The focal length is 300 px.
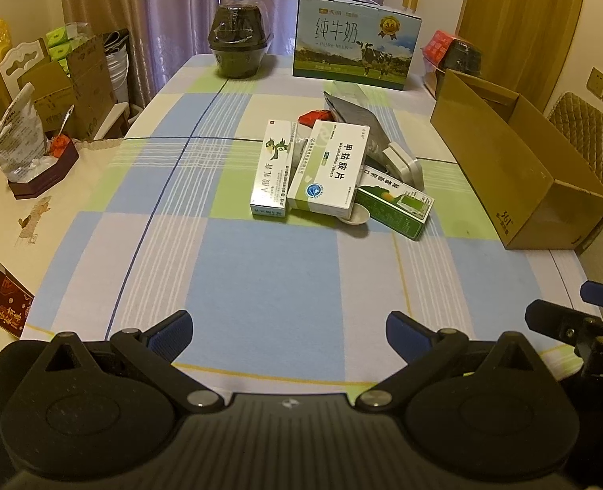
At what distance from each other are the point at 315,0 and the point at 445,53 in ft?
1.05

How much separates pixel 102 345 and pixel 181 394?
42mm

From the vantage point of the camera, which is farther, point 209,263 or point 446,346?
point 209,263

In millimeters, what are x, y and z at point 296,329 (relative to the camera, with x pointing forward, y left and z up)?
(259, 4, -75)

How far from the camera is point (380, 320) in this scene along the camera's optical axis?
27.2 cm

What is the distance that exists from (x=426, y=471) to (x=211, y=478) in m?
0.04

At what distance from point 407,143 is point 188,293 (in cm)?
42.5

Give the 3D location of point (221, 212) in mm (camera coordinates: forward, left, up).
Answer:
(337, 93, 38)

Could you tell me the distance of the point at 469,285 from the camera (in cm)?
30.5

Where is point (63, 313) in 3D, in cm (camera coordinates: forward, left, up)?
(22.9, 24.6, -7.2)

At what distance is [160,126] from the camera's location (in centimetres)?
44.3

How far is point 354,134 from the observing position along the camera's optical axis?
337mm

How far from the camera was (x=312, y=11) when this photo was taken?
1.564 ft

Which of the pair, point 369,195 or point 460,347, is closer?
point 460,347

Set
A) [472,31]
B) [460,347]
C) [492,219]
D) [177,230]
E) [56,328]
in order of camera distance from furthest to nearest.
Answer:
[472,31], [492,219], [177,230], [56,328], [460,347]

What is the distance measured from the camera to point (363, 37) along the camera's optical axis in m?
0.52

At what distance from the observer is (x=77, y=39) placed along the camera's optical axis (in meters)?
0.76

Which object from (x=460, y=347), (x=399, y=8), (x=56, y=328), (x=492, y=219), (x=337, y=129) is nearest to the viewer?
(x=460, y=347)

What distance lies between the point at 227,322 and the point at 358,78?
61.1cm

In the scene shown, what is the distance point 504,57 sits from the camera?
0.64 metres

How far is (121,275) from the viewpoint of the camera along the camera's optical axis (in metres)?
0.27

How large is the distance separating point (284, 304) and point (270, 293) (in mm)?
17

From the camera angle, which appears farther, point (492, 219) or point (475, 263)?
point (492, 219)
